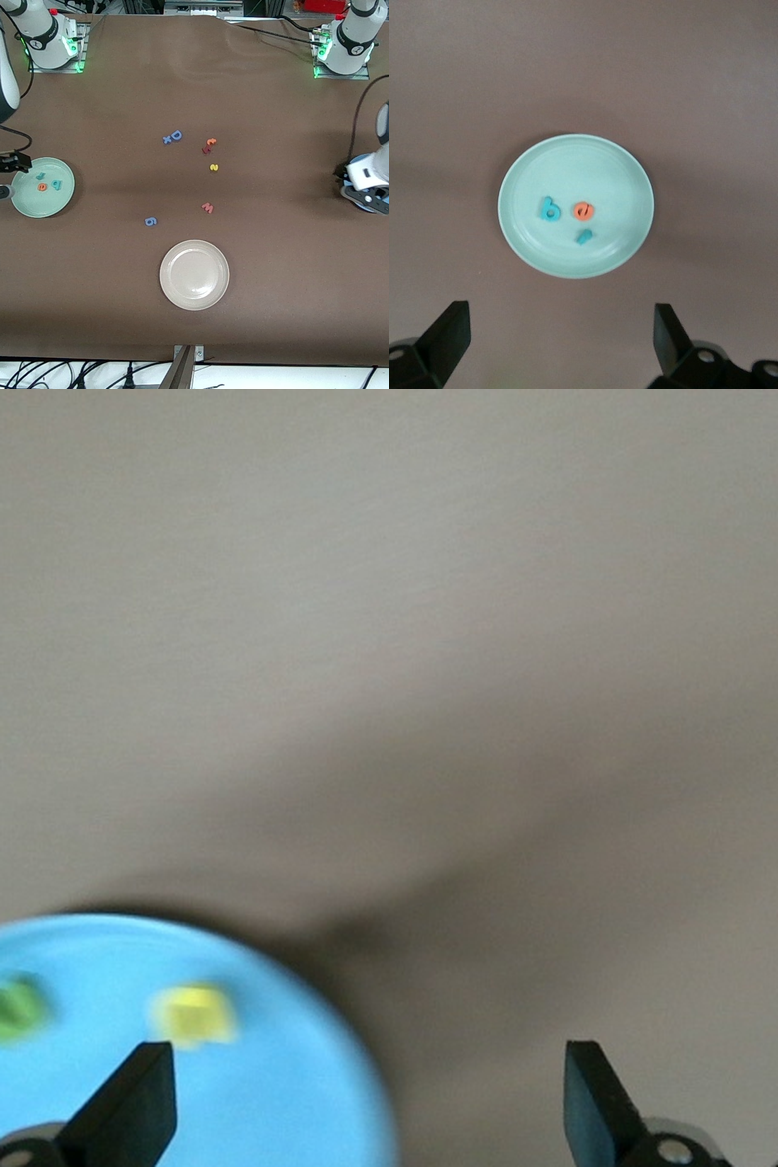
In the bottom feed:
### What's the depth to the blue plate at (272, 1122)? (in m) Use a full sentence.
The distance from the camera to the blue plate at (272, 1122) is 0.265 m.

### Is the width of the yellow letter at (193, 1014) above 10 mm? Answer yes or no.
Yes

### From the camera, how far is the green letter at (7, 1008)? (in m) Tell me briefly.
The depth of the green letter at (7, 1008) is 0.248 m.

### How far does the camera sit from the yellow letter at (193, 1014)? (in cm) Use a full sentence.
In this image, the depth of the yellow letter at (193, 1014) is roughly 25.1 cm.

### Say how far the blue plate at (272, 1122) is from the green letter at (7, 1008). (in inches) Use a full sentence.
The direct distance between the blue plate at (272, 1122) and the green letter at (7, 1008) works out to 4.4 in.

